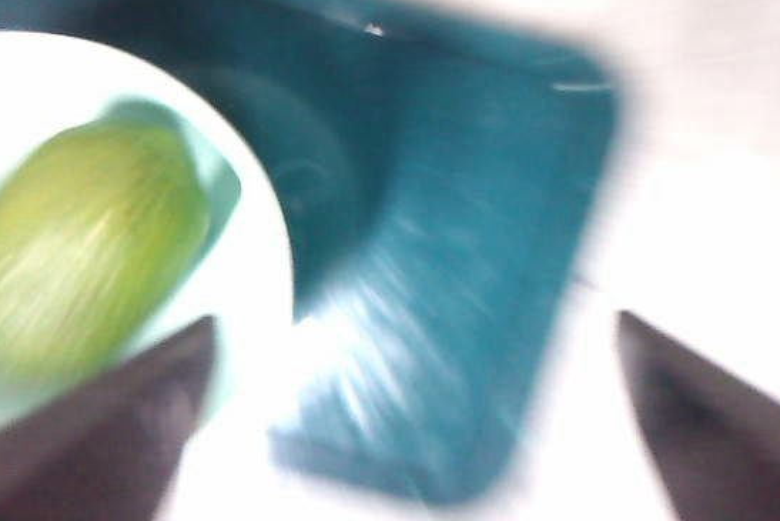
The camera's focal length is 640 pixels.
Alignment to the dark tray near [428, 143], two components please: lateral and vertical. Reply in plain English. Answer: Depth aside, aligning with the dark tray needs a move of 0.1 inches right and 0.4 inches up.
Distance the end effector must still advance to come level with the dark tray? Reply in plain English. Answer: Looking down the gripper's axis, the fingertips are behind the dark tray by 3.2 inches.
